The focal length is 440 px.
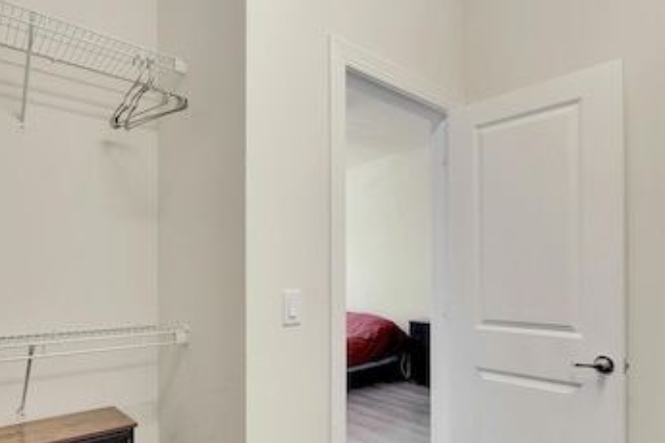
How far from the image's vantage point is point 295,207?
1.57 meters

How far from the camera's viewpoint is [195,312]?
167cm

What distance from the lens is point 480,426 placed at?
1.95 metres

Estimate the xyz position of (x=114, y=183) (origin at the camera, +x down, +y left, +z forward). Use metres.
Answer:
(-0.14, 0.92, 1.91)

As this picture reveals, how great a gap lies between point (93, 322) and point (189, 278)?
47cm

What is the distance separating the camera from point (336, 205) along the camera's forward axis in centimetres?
167

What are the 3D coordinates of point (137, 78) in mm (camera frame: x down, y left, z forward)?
(-585, 830, 1995)

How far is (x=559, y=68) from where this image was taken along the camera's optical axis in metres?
2.02

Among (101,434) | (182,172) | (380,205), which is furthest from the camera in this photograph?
(380,205)

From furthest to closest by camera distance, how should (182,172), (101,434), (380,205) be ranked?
(380,205) → (182,172) → (101,434)

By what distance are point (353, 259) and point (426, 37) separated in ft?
14.9

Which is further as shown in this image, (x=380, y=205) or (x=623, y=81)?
(x=380, y=205)

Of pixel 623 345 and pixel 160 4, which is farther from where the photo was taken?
pixel 160 4

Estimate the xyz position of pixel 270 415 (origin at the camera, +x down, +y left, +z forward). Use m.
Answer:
(0.66, 0.21, 1.40)

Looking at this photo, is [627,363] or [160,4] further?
[160,4]

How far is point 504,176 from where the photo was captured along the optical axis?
2.03 m

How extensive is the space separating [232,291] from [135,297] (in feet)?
2.25

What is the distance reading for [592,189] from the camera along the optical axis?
1762 mm

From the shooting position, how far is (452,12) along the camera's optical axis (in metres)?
2.37

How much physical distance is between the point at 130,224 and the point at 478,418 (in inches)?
71.3

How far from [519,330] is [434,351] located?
0.49 metres

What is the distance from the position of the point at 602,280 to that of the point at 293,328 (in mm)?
1194

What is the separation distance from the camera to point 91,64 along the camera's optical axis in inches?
76.1
